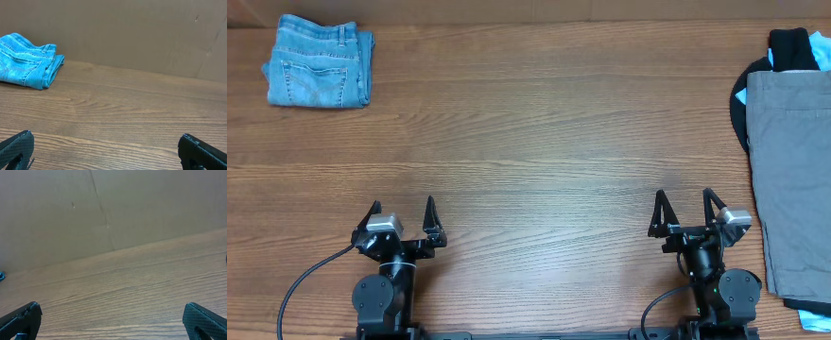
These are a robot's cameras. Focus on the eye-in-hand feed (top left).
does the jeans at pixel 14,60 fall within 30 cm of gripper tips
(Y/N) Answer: N
